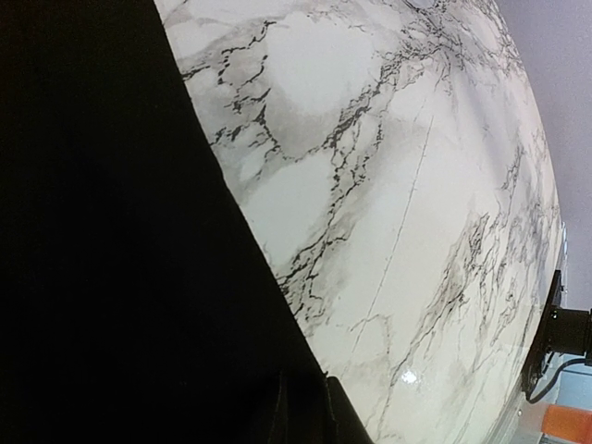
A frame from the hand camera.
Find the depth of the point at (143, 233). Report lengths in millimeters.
73 mm

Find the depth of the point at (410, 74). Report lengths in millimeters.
144 mm

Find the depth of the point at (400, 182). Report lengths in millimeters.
134 mm

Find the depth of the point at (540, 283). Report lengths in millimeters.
292 mm

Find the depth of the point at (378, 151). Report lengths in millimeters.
126 mm

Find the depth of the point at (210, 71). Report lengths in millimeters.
86 mm

